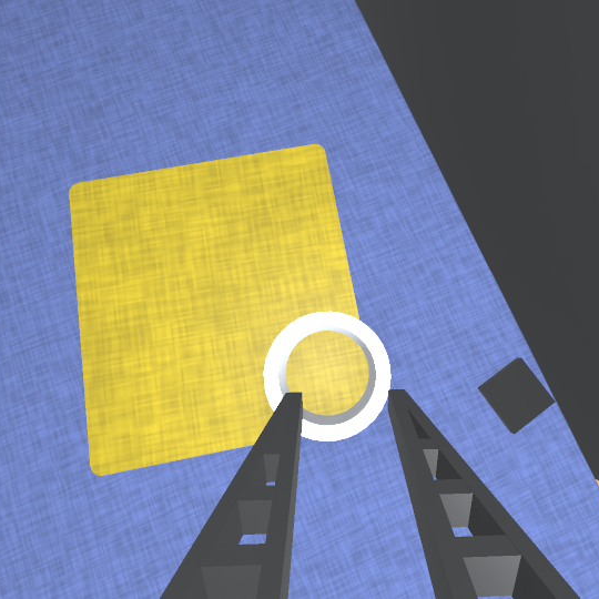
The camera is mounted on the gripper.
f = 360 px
Input: Up-down offset from the TCP line to the roll of tape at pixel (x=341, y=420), per the wrist camera? Answer in a sentence.
Output: For the arm to point straight at the roll of tape, its up/down shift in the gripper's own frame is 124 millimeters down.
Input: I need to line up with the tile. How far sideways? Answer in a sentence.
Output: The left/right gap between the gripper fingers and the tile measures 165 millimeters to the right.
Input: In the approach direction, what's the distance between the fingertips and the roll of tape? Answer in a sentence.
Output: The along-axis distance from the fingertips to the roll of tape works out to 148 millimeters.
